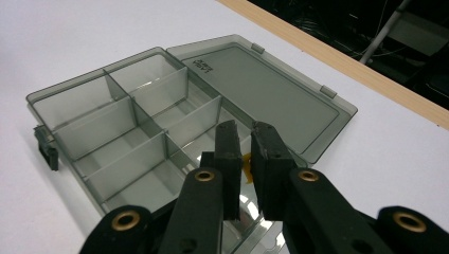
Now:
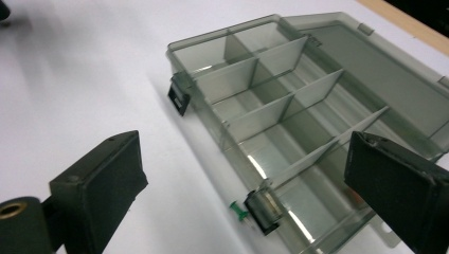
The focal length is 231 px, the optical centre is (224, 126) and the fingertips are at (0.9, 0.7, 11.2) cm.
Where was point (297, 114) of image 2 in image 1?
[183, 147]
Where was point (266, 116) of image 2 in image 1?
[147, 156]
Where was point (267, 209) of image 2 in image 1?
out of view
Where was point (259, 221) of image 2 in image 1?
out of view
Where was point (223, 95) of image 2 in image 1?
[106, 139]
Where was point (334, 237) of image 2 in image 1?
out of view
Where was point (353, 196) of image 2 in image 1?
[241, 226]
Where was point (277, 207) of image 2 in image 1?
out of view
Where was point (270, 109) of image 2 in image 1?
[147, 148]
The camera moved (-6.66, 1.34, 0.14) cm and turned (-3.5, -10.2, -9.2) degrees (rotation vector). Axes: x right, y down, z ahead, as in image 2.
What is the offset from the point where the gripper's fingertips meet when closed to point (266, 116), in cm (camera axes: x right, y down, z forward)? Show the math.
In image 1: (147, 156)
Lens distortion: small
Without the rotation = (147, 156) rotated by (3.5, 10.2, 9.2) degrees = (188, 132)
Parallax in x = 188 − 266 = -78 px
Pixels from centre = 188 − 224 = -36 px
Depth = (focal length × move right − pixels from centre × move ahead) / parallax = (231 × (-6.66) − (-36) × 0.14) / (-78) = (-1538.46 − (-5.04)) / (-78) = -1533.42 / (-78) = 19.7 cm
Right of the camera = (x − centre x) × depth / focal length = (266 − 224) × 19.7 / 231 = 3.6 cm
Down from the camera = (y − centre y) × depth / focal length = (116 − 126) × 19.7 / 231 = -0.9 cm
Offset = (right, down, depth) − fingertips = (3.6, -0.9, 19.7) − (0.9, 0.7, 11.2) = (2.7, -1.6, 8.5) cm
Between the fingers? no
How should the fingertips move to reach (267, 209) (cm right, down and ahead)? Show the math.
In image 1: out of view, so can't triangulate
Depth ≈ 14.1 cm
Right of the camera = (x − centre x) × depth / focal length = (267 − 224) × 14.1 / 231 = 2.6 cm
Down from the camera = (y − centre y) × depth / focal length = (209 − 126) × 14.1 / 231 = 5.1 cm
Offset = (right, down, depth) − fingertips = (2.6, 5.1, 14.1) − (0.9, 0.7, 11.2) = (1.7, 4.4, 2.9) cm
Between the fingers? no
